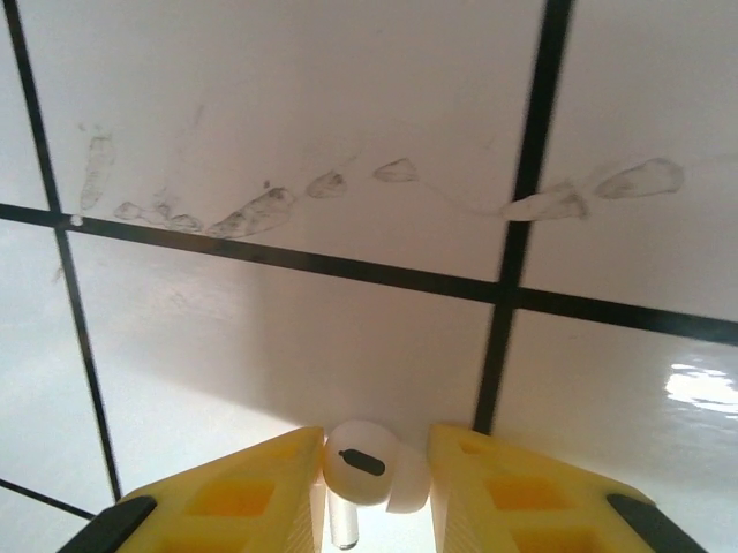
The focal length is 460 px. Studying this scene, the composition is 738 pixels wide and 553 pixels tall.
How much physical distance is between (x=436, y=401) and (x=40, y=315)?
103 mm

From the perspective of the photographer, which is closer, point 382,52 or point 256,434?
point 382,52

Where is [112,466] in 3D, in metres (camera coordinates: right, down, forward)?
(-0.075, 0.054, 0.131)

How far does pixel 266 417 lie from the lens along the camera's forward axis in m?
0.104

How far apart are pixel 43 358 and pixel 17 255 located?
3.0 cm

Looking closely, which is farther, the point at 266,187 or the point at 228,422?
the point at 228,422

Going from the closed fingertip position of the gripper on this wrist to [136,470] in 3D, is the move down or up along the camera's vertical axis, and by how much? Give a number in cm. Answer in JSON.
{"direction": "down", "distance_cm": 1.9}

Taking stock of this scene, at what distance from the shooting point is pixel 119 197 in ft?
0.312

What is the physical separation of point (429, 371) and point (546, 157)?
1.70 inches

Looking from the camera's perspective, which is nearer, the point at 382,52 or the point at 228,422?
the point at 382,52

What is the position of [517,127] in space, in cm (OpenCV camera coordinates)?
(2.2, -2.3, 6.7)

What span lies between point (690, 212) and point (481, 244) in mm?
29

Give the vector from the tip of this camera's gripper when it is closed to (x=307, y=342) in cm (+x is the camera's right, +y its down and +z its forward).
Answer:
(-1.5, -2.2, 0.0)

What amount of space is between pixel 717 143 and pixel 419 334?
5.3cm

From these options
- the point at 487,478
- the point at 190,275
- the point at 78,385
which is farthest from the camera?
the point at 78,385

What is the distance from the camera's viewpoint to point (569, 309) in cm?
7.4

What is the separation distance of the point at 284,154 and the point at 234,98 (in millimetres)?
13

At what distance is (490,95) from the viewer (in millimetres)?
67

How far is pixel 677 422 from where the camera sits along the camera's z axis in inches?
2.96

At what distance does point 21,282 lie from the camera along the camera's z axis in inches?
4.53

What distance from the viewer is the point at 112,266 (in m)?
0.103

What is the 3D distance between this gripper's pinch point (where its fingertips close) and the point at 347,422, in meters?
0.009

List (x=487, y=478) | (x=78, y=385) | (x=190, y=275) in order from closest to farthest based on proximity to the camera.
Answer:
1. (x=487, y=478)
2. (x=190, y=275)
3. (x=78, y=385)

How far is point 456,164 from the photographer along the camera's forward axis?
72mm

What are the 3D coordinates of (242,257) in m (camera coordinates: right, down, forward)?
(-0.025, -0.005, 0.091)

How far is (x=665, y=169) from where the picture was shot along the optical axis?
0.207ft

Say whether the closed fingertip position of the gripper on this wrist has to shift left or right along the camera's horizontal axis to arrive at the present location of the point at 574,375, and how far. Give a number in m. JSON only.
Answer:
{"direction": "right", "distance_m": 0.033}
